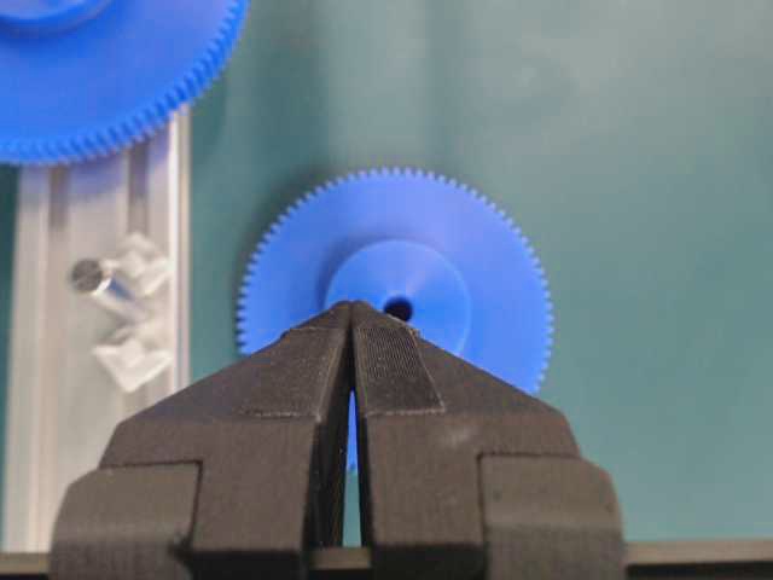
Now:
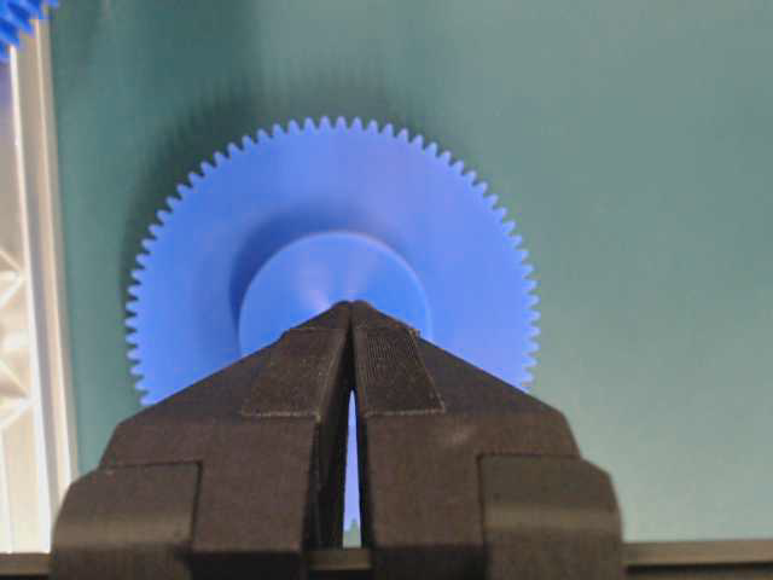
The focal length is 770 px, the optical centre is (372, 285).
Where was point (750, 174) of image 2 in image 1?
[708, 216]
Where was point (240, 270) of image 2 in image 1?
[325, 272]
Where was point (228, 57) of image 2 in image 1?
[318, 133]
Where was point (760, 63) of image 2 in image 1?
[706, 138]
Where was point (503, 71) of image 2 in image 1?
[516, 144]
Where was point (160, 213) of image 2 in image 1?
[266, 234]
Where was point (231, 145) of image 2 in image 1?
[318, 187]
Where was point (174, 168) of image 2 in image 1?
[276, 205]
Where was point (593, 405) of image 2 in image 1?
[602, 391]
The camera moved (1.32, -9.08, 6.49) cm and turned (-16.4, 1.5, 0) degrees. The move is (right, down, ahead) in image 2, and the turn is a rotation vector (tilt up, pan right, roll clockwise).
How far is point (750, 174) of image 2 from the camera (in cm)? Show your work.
Same point in image 1: (708, 216)
Lens distortion: small
Without the rotation = (708, 216) rotated by (16.4, -1.5, 0) degrees = (707, -16)
Disparity in y = -16 − 174 = -190 px
Pixels from centre = -16 − 285 = -301 px
Depth = (focal length × move down − pixels from centre × move ahead) / disparity = (770 × (-9.08) − (-301) × 6.49) / (-190) = (-6991.6 − (-1953.49)) / (-190) = -5038.11 / (-190) = 26.5 cm
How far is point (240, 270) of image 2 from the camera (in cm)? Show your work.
Same point in image 1: (325, 272)
Lens distortion: small
Without the rotation = (325, 272) rotated by (16.4, -1.5, 0) degrees = (302, 44)
Disparity in y = 44 − 270 = -226 px
Pixels from centre = 44 − 285 = -241 px
Depth = (focal length × move down − pixels from centre × move ahead) / disparity = (770 × (-9.08) − (-241) × 6.49) / (-226) = (-6991.6 − (-1564.09)) / (-226) = -5427.51 / (-226) = 24.0 cm
